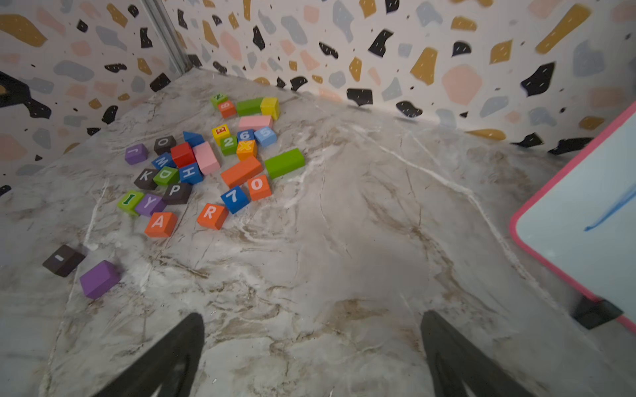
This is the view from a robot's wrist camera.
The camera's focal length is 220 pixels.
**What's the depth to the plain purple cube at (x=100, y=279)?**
About 10.5 inches.

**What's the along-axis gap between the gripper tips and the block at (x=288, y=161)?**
About 10.8 inches.

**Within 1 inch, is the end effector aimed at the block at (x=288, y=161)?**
No.

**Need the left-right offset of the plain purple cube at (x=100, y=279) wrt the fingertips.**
10.1 inches to the left.

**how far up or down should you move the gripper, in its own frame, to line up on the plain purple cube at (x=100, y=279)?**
4.5 inches down.

